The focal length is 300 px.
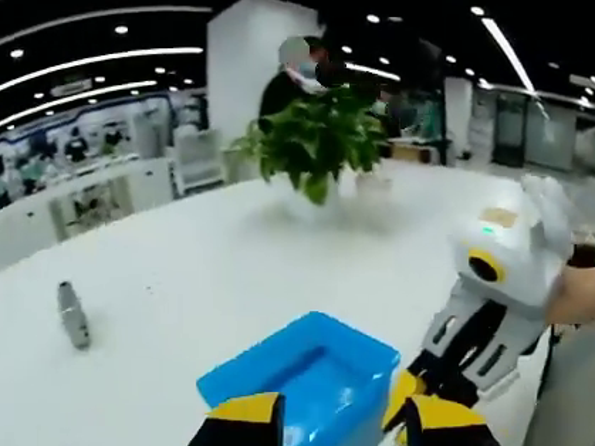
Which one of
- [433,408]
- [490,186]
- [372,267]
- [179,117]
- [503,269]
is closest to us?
[433,408]

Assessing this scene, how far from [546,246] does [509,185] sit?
1365 mm

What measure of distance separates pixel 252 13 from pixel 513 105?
161.90 inches

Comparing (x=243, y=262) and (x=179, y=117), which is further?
(x=179, y=117)

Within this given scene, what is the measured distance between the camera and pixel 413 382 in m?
0.176

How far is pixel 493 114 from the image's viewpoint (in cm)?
398.8

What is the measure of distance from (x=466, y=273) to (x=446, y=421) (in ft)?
0.434

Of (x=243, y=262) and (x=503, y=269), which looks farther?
(x=243, y=262)

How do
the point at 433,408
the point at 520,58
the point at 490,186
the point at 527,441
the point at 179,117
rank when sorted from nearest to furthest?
the point at 433,408 → the point at 527,441 → the point at 490,186 → the point at 520,58 → the point at 179,117

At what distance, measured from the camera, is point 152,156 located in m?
2.984

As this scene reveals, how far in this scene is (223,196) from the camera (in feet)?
3.485

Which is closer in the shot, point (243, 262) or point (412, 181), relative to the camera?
point (243, 262)

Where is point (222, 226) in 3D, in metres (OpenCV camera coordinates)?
(-0.198, 0.007, 0.771)

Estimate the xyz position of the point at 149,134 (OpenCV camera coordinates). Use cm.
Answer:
(-165.6, -99.2, 293.3)

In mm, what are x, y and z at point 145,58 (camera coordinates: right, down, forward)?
(-2547, -2647, 3865)

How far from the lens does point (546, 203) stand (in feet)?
0.404

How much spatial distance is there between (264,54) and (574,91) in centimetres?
451.4

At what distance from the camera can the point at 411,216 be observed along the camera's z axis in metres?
0.768

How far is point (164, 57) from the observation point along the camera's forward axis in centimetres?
401.7

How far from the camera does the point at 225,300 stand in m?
0.455

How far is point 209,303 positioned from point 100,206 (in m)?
4.388

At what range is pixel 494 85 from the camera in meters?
3.806

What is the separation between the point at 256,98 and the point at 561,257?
10.042ft
